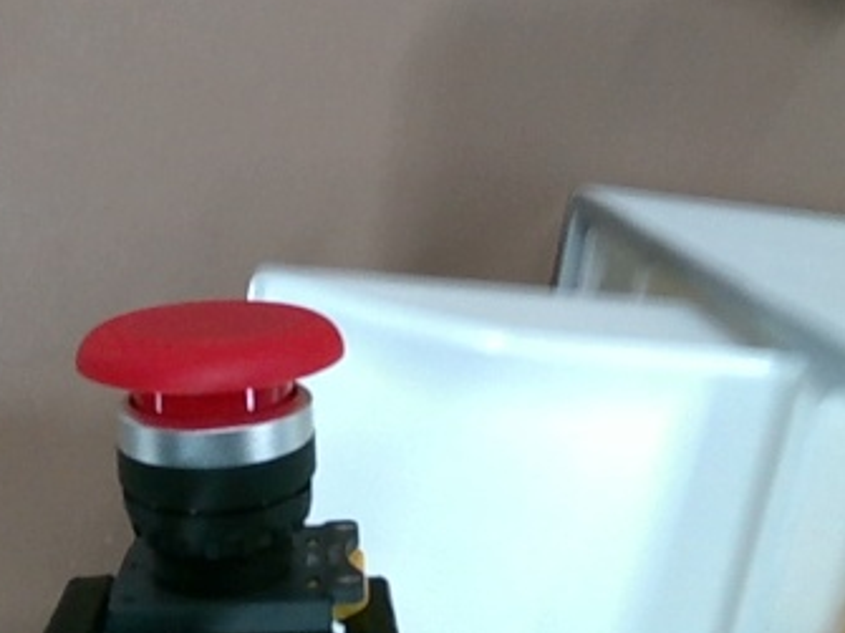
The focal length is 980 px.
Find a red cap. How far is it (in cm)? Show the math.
Pixel: (210, 349)
Opposite edges: (76, 364), (331, 364)
Size in pixels = 331 - 76 = 255 px
True size ≈ 3.8 cm
Distance from the camera = focal length · true size / size in pixels = 980 · 3.8 / 255 = 14.6 cm
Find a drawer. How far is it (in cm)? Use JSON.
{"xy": [538, 419], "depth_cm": 29.4}
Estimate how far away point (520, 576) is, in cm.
30.9
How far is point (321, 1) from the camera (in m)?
0.440
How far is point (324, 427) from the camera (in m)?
0.299
